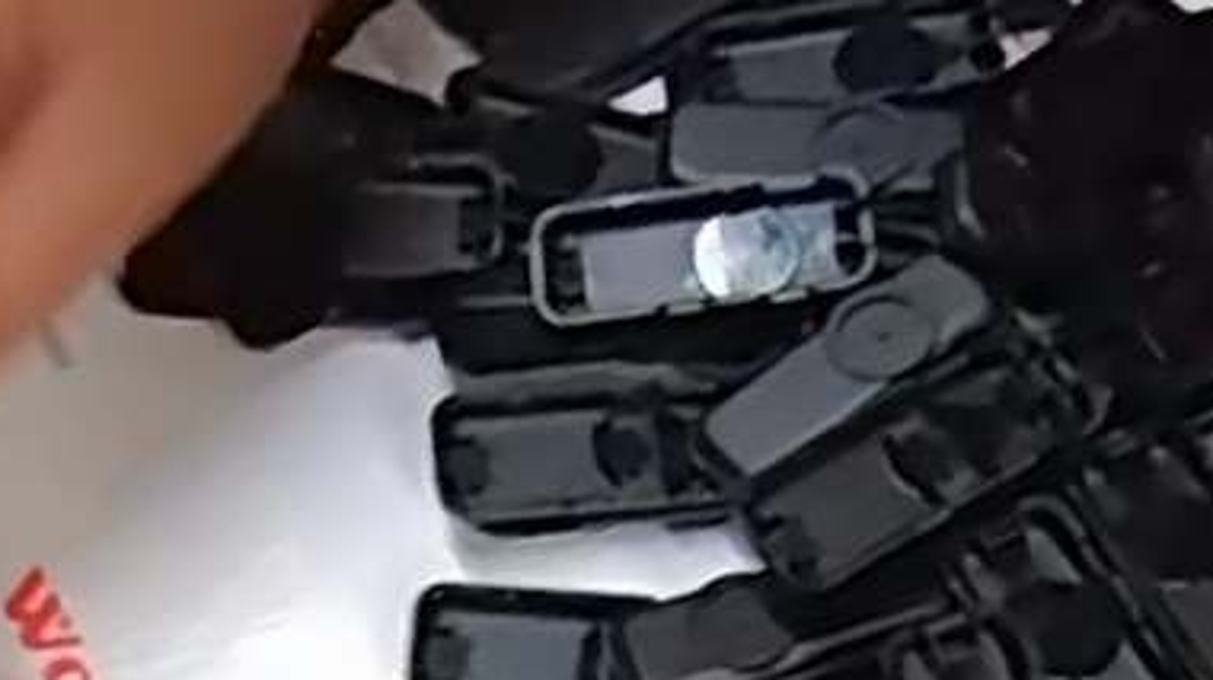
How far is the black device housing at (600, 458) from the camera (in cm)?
29.0
